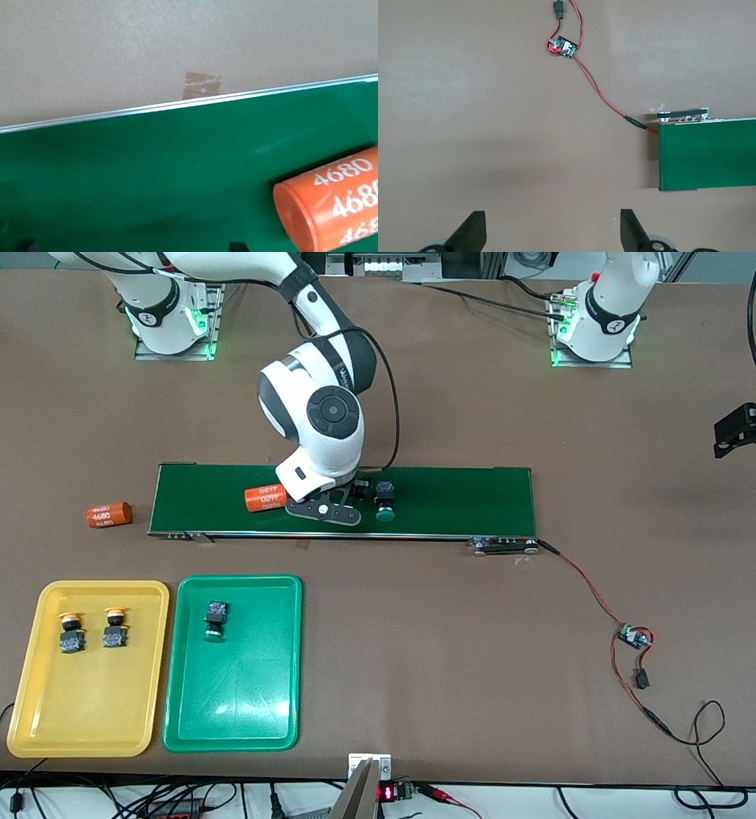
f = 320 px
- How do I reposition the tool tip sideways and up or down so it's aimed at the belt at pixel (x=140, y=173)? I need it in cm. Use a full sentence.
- You point straight at the belt at pixel (x=140, y=173) after moving 0.0 centimeters right and 3.1 centimeters up.
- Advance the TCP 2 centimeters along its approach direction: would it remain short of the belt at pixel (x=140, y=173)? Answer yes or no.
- Yes
